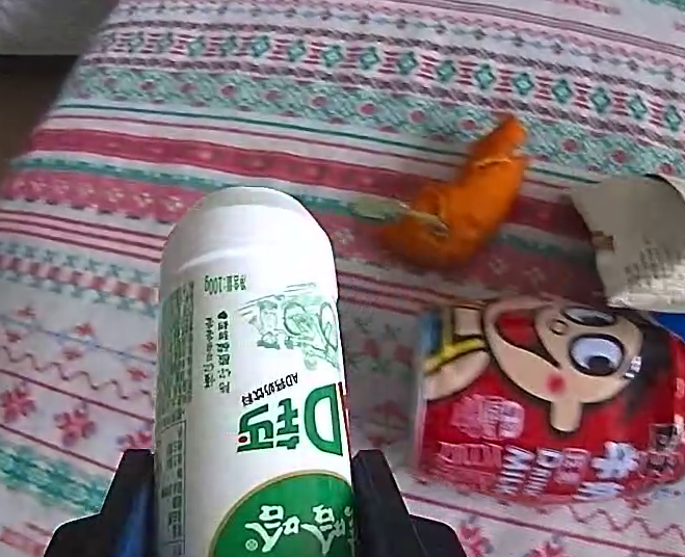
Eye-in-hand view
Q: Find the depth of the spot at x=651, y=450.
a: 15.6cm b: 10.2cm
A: a: 15.6cm
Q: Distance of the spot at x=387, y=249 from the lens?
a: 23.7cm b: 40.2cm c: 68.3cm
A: a: 23.7cm
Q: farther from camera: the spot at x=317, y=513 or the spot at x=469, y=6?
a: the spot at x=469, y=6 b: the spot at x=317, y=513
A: a: the spot at x=469, y=6
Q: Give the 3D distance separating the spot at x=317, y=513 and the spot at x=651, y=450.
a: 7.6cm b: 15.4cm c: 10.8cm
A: c: 10.8cm
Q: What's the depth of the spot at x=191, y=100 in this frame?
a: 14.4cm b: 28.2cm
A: b: 28.2cm
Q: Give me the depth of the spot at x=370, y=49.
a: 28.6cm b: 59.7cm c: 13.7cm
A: a: 28.6cm
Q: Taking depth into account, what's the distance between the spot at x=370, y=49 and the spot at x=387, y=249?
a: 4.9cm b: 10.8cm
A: b: 10.8cm
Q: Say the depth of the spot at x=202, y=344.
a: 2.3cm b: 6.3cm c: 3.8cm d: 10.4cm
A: d: 10.4cm
